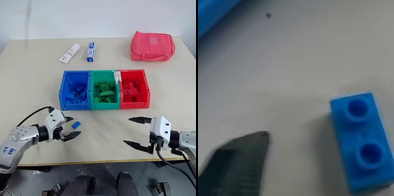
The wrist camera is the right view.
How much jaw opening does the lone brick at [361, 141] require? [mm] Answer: About 16 mm.
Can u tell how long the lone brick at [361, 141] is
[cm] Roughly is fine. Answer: About 3 cm.
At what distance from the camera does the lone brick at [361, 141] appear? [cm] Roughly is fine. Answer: About 10 cm.
